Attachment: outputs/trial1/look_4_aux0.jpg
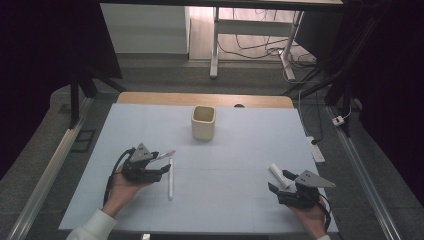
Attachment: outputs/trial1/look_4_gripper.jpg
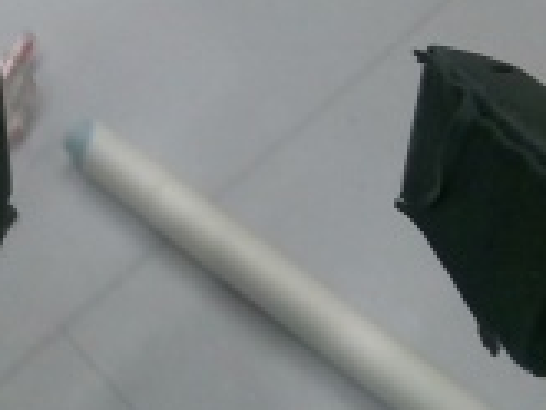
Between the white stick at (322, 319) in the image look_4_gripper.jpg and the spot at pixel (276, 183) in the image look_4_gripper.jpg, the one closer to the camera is the white stick at (322, 319) in the image look_4_gripper.jpg.
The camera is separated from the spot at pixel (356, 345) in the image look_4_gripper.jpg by 0.160m.
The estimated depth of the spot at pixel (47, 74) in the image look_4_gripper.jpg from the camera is 0.194m.
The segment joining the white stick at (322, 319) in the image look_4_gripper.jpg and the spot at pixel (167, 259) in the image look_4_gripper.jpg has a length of 0.039m.
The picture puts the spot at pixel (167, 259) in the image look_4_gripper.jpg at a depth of 0.173m.
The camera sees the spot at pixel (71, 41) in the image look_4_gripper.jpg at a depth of 0.200m.
